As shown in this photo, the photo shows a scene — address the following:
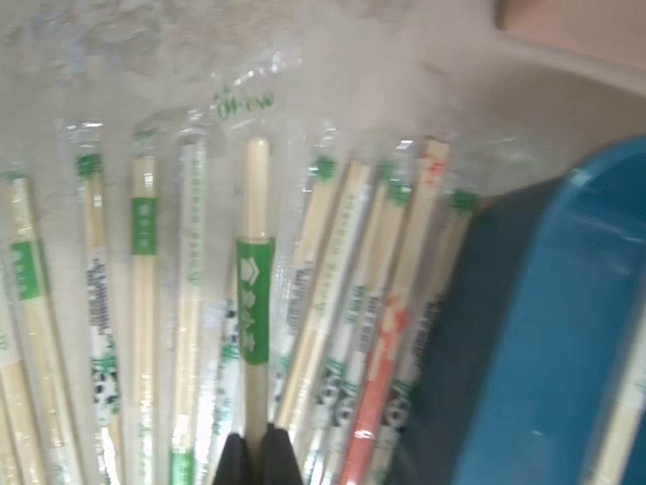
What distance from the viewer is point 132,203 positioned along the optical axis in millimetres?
163

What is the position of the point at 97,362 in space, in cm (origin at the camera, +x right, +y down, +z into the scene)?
(-11.2, 5.6, 15.9)

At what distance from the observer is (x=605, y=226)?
205 millimetres

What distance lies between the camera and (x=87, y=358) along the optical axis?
0.163m

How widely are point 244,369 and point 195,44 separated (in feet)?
0.521

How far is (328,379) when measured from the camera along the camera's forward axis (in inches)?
7.18

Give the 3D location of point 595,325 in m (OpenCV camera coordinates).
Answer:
(0.129, 0.038, 0.200)

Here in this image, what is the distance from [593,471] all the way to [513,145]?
0.157 m

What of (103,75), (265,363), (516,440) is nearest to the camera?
(265,363)

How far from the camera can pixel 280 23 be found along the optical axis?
0.585ft

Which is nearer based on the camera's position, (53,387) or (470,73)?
(53,387)

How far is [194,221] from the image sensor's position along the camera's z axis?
167mm

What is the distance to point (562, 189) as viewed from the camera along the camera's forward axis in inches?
5.59

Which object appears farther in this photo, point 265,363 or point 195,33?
point 195,33

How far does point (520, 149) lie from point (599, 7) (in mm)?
58

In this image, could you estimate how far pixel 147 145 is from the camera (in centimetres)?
16.3

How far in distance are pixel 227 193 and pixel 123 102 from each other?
0.208 ft
